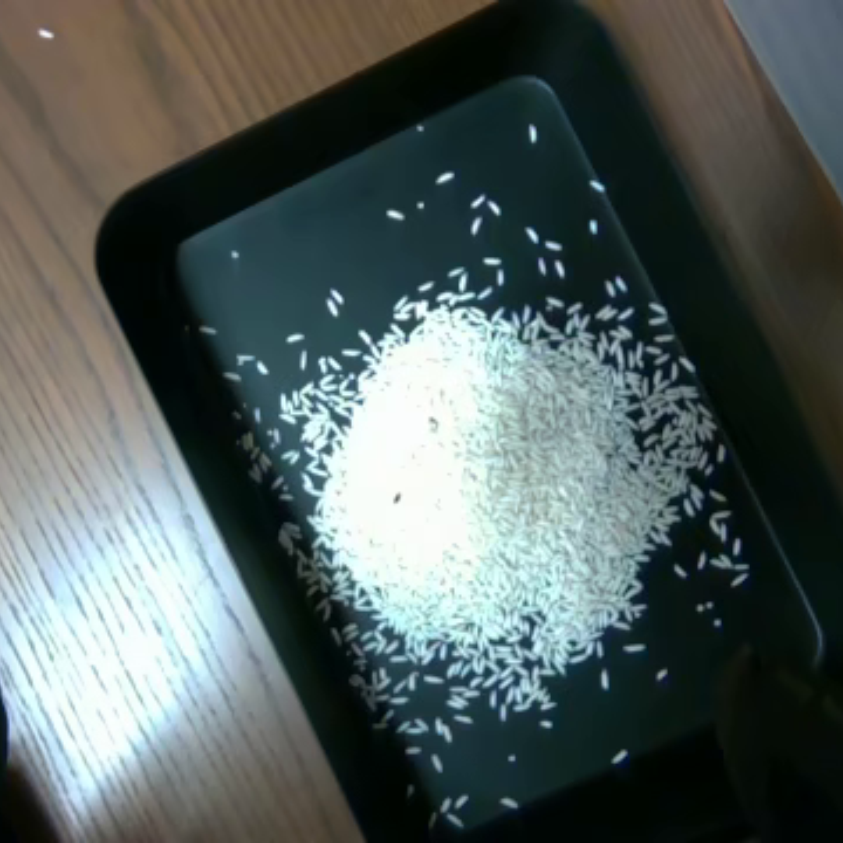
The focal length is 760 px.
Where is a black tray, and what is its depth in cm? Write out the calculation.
Pixel: (204, 254)
Edges: (254, 596), (764, 345)
Span in pixels = √((764 − 254)² + (596 − 345)²) = 568 px
True span ≈ 19.9 cm
Depth = focal length × true span / span in pixels = 760 × 19.9 / 568 = 26.6 cm
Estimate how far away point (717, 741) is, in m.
0.279
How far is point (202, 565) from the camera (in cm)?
29.2
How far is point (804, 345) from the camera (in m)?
0.280
